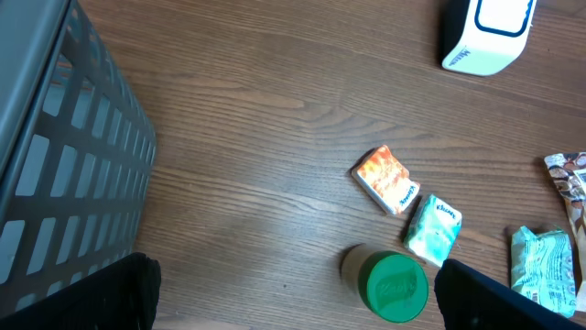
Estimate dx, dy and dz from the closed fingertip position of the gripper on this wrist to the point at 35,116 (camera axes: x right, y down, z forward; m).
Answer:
(-0.099, -0.053, 0.018)

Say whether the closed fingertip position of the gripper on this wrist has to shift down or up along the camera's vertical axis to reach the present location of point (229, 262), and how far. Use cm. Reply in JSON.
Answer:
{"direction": "down", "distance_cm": 8.1}

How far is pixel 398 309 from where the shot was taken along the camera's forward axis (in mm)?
288

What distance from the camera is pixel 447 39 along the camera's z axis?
419 mm

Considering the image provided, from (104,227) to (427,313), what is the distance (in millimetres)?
377

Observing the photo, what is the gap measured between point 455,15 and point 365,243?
335 mm

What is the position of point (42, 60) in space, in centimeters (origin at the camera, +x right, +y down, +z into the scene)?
(-9.6, -4.0, 11.2)

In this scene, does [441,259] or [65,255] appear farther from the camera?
[441,259]

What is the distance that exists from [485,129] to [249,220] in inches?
14.11

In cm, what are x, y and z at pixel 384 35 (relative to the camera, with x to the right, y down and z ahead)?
(12.9, -18.8, 42.7)

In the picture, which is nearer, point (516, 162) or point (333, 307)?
point (333, 307)

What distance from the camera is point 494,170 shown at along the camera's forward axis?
0.420 meters

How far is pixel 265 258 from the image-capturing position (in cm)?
36.0

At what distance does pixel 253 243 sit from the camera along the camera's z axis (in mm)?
360

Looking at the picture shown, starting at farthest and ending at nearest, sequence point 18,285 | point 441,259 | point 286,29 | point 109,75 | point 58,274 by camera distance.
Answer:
point 286,29
point 441,259
point 109,75
point 58,274
point 18,285

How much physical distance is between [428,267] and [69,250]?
0.383 m

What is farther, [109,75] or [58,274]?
[109,75]

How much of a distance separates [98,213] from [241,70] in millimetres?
256

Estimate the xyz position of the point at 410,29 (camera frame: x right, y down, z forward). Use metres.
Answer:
(0.171, -0.200, 0.434)

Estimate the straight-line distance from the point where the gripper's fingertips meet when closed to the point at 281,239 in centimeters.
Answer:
27.7

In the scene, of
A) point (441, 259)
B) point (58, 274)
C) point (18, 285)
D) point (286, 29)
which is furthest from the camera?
point (286, 29)

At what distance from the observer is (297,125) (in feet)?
1.277

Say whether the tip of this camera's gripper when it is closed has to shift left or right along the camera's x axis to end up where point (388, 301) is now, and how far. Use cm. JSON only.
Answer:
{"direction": "right", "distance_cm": 9.3}

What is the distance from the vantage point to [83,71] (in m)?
0.152

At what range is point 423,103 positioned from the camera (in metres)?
0.420

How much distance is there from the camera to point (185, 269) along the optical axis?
13.60 inches
